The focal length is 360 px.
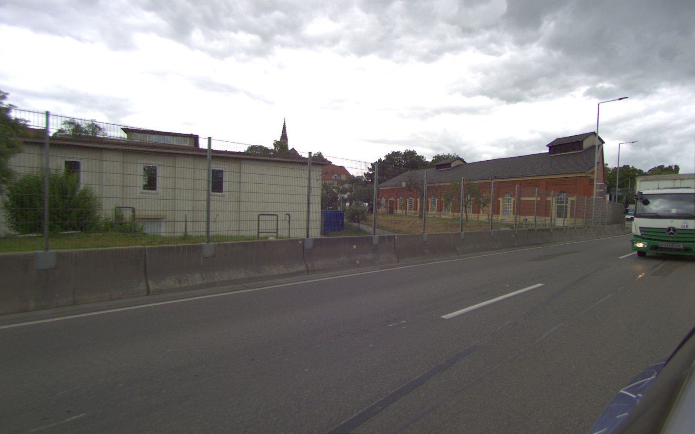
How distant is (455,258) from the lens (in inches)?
472

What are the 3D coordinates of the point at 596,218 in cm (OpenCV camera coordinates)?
(1944, 38, 2753)

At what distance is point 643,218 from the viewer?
43.0 feet

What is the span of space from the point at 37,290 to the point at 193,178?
55.7ft

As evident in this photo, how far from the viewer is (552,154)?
136 ft

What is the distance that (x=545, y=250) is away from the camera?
49.0 feet

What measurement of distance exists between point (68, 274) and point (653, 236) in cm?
1721

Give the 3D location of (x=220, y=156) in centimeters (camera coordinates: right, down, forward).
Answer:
(-748, -333, 2203)

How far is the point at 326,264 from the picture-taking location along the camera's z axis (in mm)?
9113

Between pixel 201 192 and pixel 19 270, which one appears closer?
pixel 19 270

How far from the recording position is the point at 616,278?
852 cm

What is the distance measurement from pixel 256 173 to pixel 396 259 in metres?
14.2

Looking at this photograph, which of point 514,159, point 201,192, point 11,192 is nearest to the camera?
point 11,192

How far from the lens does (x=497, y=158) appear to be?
50969 millimetres

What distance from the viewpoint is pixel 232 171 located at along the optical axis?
22.3 metres

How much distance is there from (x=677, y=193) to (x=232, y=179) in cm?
2135

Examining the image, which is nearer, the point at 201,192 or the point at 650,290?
the point at 650,290

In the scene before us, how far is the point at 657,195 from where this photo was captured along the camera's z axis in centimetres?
1395

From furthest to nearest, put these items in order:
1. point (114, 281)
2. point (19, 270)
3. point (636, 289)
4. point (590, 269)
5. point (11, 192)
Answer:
point (11, 192)
point (590, 269)
point (636, 289)
point (114, 281)
point (19, 270)

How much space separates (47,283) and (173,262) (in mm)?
1833

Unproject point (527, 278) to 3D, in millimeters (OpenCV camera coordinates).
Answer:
(4269, 1468, 8302)

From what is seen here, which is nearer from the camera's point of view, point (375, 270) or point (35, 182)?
point (375, 270)

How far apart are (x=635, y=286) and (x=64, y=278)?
35.3 ft
